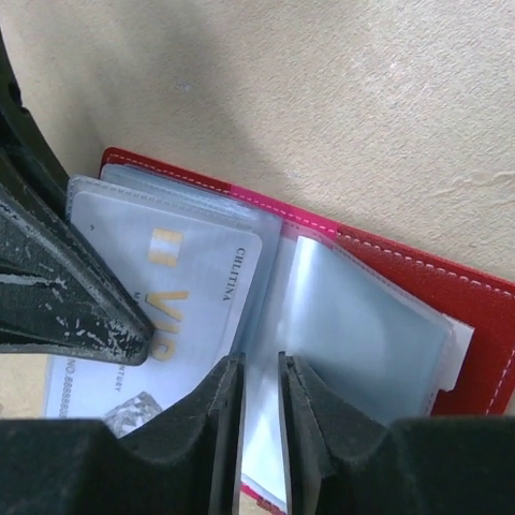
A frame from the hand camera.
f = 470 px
In this image, how far are the gripper's fingertips from the red cover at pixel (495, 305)?
(A) 11 centimeters
(B) 7 centimeters
B
fingertips to the pale printed credit card at pixel (181, 258) under 3 centimeters?
(A) Yes
(B) No
B
